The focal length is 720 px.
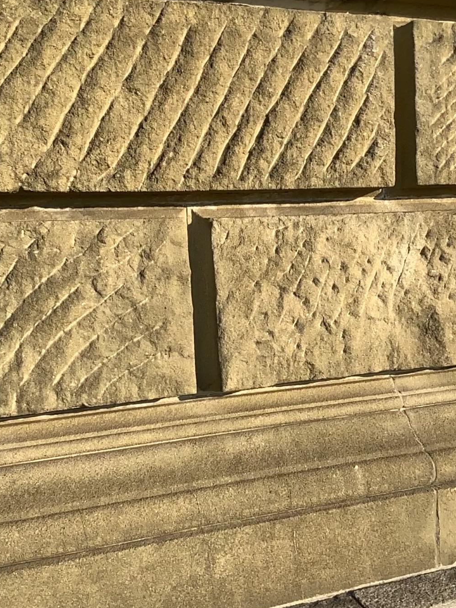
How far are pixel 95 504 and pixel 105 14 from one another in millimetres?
1127

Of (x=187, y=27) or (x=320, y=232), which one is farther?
(x=320, y=232)

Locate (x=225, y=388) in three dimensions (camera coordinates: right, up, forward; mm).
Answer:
(-8, -219, 1871)

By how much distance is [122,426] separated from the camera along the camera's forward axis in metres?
1.82

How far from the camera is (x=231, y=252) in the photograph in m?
1.81

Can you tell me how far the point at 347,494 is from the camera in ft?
6.04

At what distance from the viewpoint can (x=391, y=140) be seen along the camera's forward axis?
1.94m

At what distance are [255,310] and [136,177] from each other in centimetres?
44

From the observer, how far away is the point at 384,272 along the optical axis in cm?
197

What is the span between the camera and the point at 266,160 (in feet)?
5.97

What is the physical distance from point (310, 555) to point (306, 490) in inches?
6.5

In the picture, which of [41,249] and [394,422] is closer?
[41,249]

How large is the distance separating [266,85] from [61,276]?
69cm

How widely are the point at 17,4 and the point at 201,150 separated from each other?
0.51 m

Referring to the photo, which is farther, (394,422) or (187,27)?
(394,422)

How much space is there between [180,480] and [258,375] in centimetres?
33

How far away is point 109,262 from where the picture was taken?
67.1 inches

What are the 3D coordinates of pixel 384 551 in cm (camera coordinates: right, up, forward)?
(41, -65, 189)

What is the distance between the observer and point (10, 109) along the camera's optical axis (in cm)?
161

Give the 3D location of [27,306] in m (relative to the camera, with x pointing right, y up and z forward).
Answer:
(-0.45, -0.01, 1.65)

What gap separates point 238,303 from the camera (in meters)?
1.83
